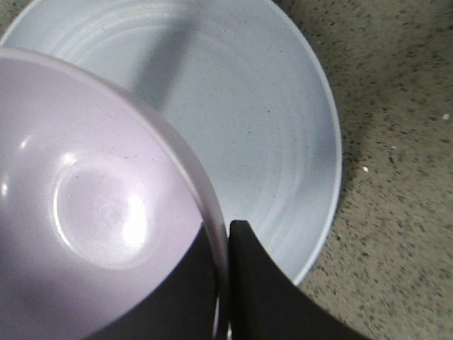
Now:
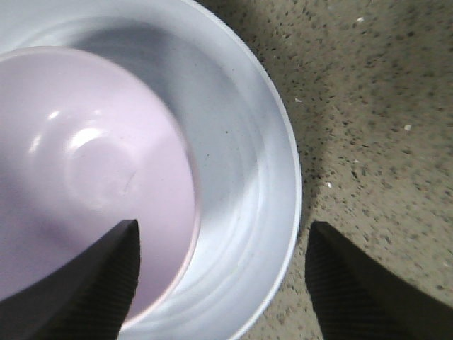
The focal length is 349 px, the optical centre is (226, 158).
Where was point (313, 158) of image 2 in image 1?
[351, 142]
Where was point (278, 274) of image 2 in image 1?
[313, 250]
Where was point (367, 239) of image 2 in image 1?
[401, 226]
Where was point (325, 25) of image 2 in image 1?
[369, 15]
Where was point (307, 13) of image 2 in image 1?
[352, 3]
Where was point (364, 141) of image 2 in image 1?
[403, 128]
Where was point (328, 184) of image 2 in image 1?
[365, 168]
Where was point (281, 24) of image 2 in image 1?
[327, 12]
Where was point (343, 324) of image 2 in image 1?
on the gripper
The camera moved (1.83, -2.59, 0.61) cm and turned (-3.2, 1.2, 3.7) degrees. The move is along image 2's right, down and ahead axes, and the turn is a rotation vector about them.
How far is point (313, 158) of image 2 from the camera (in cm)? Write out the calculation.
In image 1: (351, 142)
Lens distortion: small
With the camera's turn undone = (351, 142) rotated by (3.2, -1.2, -3.7) degrees = (341, 115)
Shift in y = 115 - 158 = -43 px
Pixels from centre = 115 - 158 = -43 px
Depth = (focal length * move down - pixels from centre * move ahead) / shift = (349 * (-2.59) - (-43) * 0.61) / (-43) = (-903.91 - (-26.23)) / (-43) = -877.68 / (-43) = 20.4 cm
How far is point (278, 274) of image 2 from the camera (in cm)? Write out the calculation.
In image 1: (313, 250)
Lens distortion: small
With the camera's turn undone = (313, 250) rotated by (3.2, -1.2, -3.7) degrees = (309, 224)
Shift in y = 224 - 274 = -50 px
Pixels from centre = 224 - 158 = 66 px
Depth = (focal length * move down - pixels from centre * move ahead) / shift = (349 * (-2.59) - 66 * 0.61) / (-50) = (-903.91 - 40.26) / (-50) = -944.17 / (-50) = 18.9 cm
